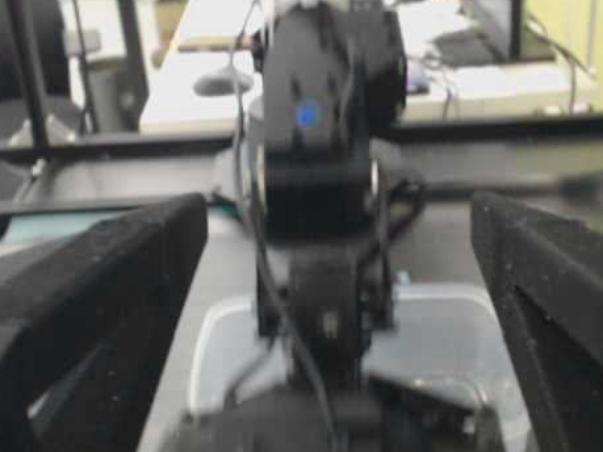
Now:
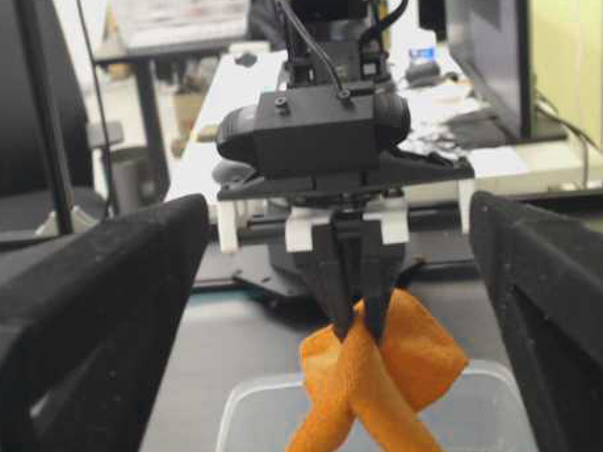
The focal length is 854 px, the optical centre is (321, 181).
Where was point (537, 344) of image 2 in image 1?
on the gripper
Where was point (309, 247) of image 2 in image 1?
moved
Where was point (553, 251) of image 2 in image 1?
on the gripper
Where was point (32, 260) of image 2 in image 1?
on the gripper
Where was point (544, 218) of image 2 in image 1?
on the gripper
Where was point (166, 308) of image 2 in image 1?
on the gripper
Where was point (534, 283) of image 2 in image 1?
on the gripper
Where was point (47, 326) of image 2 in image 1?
on the gripper
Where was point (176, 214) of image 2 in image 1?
on the gripper
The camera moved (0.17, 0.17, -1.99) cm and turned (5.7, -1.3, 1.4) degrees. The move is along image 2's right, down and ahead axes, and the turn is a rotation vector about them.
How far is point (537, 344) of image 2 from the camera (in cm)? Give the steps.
In image 1: it moves with the camera, so can't triangulate
Depth ≈ 13.0 cm
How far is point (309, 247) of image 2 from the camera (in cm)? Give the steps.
In image 1: it moved, so can't triangulate
Depth ≈ 45.4 cm
